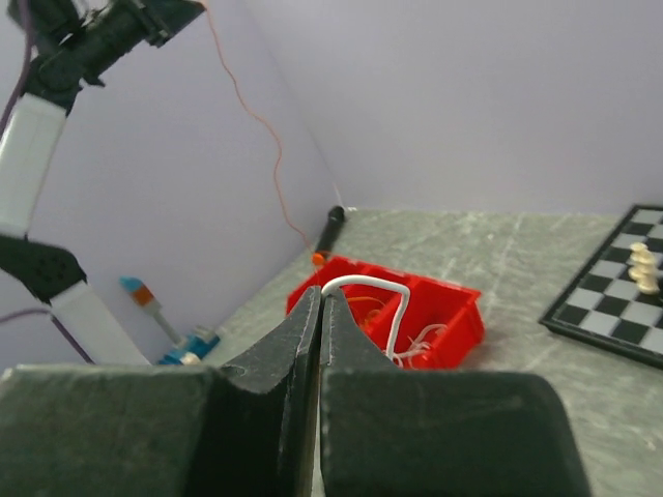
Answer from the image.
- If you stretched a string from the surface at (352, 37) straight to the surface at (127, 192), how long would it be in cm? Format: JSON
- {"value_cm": 59.4}
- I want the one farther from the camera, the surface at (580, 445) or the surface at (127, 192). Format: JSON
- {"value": "surface at (127, 192)"}
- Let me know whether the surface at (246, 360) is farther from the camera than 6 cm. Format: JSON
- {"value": true}
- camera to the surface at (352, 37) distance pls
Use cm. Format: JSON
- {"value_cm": 88.7}
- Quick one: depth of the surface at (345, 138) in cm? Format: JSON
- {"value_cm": 110.3}
